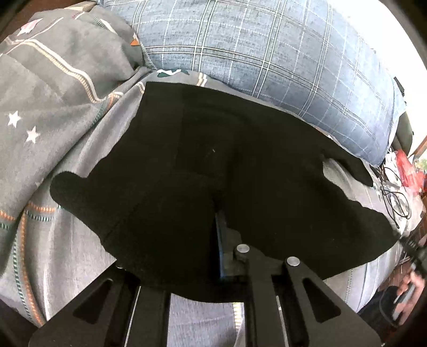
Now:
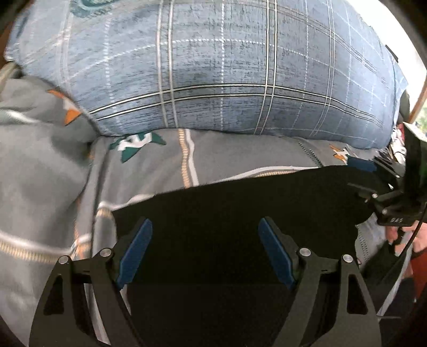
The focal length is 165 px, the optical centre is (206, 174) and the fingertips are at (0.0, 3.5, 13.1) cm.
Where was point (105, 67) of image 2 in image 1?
[167, 24]
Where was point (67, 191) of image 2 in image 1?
[118, 72]
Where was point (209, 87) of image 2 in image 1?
[225, 52]
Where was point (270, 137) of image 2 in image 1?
[263, 100]
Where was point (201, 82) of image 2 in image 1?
[222, 47]
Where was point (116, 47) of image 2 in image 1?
[177, 15]
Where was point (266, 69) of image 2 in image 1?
[265, 51]
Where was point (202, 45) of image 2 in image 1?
[227, 28]
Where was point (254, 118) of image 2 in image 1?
[253, 82]
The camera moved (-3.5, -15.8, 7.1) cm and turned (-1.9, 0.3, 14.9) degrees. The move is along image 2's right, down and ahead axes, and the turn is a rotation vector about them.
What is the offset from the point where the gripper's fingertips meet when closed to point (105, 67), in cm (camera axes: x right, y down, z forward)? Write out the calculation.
Match in image 1: (167, 24)
Lens distortion: too large to triangulate
Depth ≈ 15.5 cm
Right of the camera ≈ -13.5 cm
Down from the camera ≈ -14.3 cm
Offset = (right, down, depth) - fingertips = (-13.5, -14.3, 15.5) - (0.0, 3.5, 13.1) = (-13.5, -17.8, 2.4) cm
Would the fingertips close on that exact spot? no
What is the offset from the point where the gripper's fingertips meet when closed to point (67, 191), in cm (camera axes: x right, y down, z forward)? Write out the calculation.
Match in image 1: (118, 72)
Lens distortion: too large to triangulate
Depth ≈ 14.0 cm
Right of the camera ≈ -16.2 cm
Down from the camera ≈ 1.9 cm
Offset = (right, down, depth) - fingertips = (-16.2, 1.9, 14.0) - (0.0, 3.5, 13.1) = (-16.2, -1.6, 0.9) cm
Would the fingertips close on that exact spot? no
